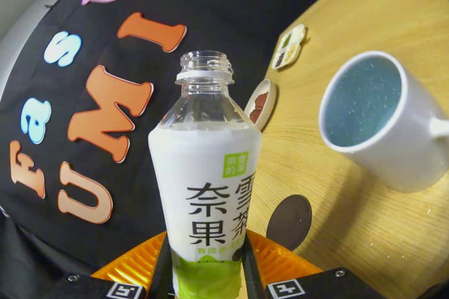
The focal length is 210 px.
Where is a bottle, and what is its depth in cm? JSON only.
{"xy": [205, 139], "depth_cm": 8.3}
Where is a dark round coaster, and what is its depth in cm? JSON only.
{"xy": [290, 221], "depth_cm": 19.2}
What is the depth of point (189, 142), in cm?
8.3
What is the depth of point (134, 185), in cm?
73.7
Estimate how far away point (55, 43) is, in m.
0.73
